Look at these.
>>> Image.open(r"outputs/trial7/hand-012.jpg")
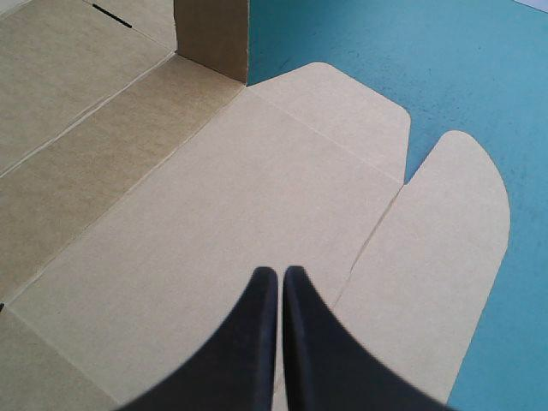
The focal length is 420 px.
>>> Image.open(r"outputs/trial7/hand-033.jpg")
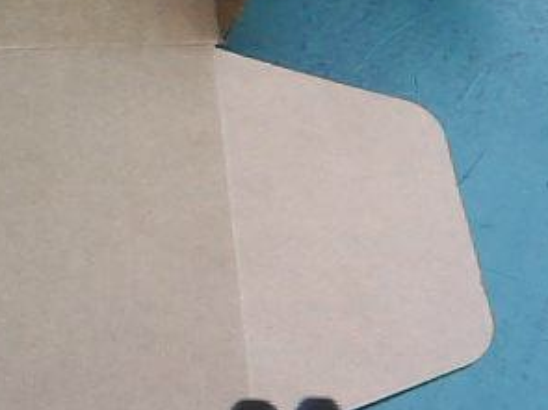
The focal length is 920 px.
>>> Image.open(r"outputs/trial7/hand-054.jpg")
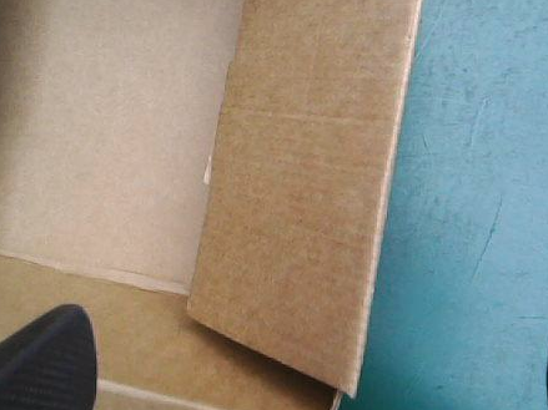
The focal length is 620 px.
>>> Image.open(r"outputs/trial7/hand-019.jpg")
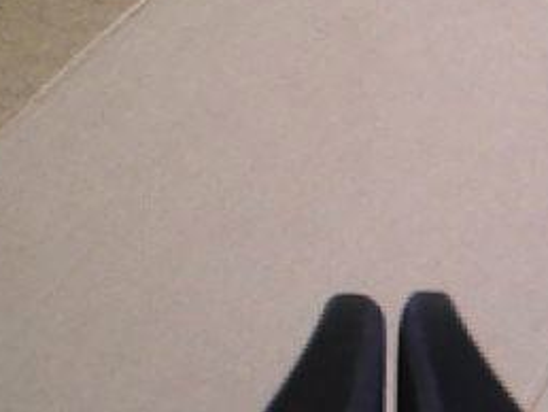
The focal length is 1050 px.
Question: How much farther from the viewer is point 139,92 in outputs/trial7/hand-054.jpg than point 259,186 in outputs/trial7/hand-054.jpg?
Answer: Point 139,92 in outputs/trial7/hand-054.jpg sits 8.5 centimeters further back.

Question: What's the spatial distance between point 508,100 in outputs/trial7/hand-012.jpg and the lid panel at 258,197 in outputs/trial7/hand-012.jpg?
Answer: 31.7 centimeters or so.

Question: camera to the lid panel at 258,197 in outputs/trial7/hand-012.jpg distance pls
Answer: Its depth is about 36.6 centimeters.

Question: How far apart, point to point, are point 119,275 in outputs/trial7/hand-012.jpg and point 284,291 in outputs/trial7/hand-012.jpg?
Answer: Estimated: 24.2 centimeters.

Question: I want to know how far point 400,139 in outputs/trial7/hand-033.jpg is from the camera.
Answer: Roughly 39.8 centimeters.

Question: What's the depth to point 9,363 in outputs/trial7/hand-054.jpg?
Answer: Somewhere near 9.8 centimeters.

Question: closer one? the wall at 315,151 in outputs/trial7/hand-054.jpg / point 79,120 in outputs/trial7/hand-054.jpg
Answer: Should be the wall at 315,151 in outputs/trial7/hand-054.jpg.

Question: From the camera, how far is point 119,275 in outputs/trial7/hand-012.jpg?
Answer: I'd estimate 31.2 centimeters.

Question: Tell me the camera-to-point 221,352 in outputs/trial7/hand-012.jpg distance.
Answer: Roughly 7.7 centimeters from the viewpoint.

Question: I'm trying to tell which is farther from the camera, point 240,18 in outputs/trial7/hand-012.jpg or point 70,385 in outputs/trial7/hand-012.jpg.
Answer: My answer is point 240,18 in outputs/trial7/hand-012.jpg.

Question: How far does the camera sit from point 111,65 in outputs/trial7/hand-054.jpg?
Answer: Point 111,65 in outputs/trial7/hand-054.jpg sits about 34.3 centimeters away.

